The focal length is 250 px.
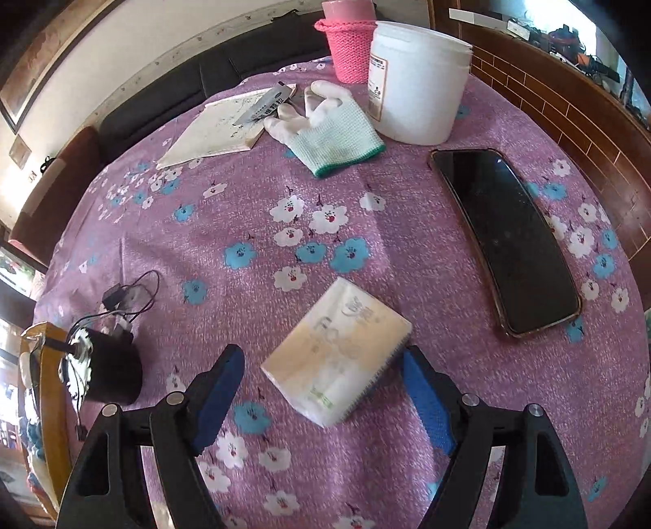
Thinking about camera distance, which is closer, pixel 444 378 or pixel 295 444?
pixel 444 378

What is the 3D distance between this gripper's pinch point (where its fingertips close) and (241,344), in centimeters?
5.5

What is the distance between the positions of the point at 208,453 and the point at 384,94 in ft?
0.95

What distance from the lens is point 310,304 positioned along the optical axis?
14.9cm

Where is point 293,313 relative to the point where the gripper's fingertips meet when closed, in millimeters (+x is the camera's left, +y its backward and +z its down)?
(18, -20, -17)

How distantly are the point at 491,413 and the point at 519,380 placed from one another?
7.1cm

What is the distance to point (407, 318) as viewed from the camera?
133 millimetres

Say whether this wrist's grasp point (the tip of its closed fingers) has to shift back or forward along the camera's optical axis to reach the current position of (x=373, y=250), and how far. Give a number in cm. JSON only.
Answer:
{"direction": "forward", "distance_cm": 2.6}

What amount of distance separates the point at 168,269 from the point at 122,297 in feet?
0.22

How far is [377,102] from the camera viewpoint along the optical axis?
168 millimetres

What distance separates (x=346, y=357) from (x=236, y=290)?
0.303ft

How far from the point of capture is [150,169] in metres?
0.31

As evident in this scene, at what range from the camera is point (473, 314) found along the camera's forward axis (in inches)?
4.96

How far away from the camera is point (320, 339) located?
121 millimetres

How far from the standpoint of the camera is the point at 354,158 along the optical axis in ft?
0.59

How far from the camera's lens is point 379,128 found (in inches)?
7.46

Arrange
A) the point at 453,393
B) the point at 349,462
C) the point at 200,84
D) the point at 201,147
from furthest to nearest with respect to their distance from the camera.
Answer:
the point at 200,84 → the point at 201,147 → the point at 349,462 → the point at 453,393

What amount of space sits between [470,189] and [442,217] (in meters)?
0.03

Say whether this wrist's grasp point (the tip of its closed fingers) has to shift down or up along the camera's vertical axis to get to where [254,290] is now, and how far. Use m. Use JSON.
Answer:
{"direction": "up", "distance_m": 0.030}

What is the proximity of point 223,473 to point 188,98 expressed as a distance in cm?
149.9

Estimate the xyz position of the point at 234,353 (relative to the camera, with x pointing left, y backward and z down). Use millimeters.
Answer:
(40, -106, 33)

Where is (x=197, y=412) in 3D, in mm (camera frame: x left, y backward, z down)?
(41, -66, 43)

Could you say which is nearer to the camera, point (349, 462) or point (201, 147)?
point (349, 462)

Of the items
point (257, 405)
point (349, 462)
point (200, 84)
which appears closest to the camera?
point (349, 462)

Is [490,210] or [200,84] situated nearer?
[490,210]

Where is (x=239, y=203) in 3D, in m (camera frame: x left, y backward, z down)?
(0.072, -0.204, -0.068)

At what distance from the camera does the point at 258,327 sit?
0.15 metres
